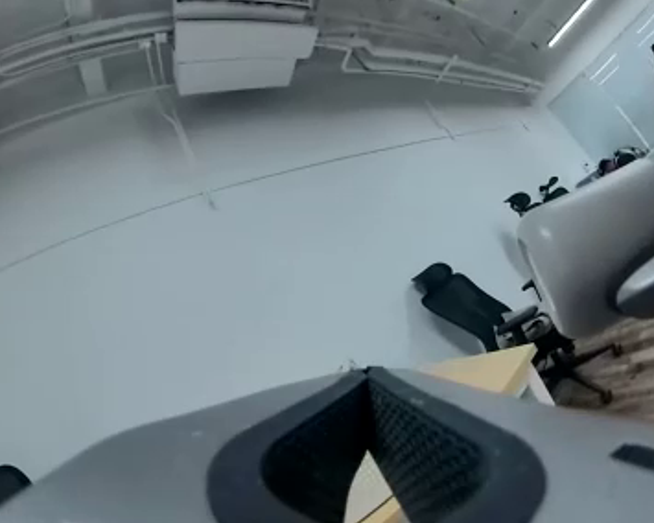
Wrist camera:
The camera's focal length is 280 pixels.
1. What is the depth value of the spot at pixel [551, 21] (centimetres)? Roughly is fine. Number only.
243
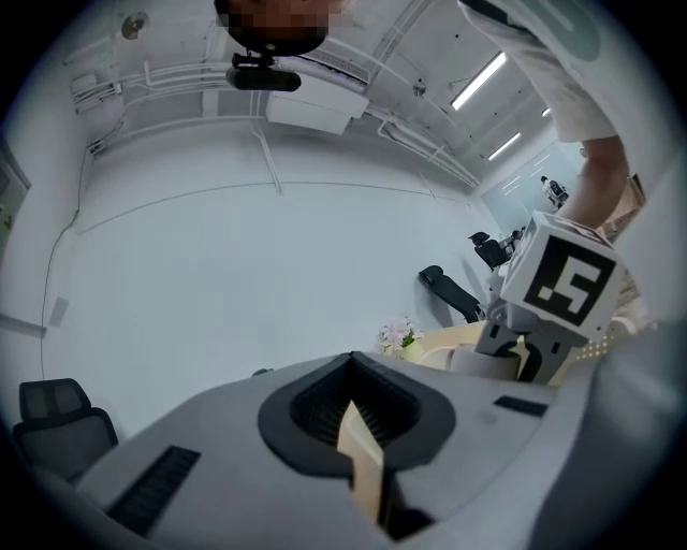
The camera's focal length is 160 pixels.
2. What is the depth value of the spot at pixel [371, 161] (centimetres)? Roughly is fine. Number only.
177
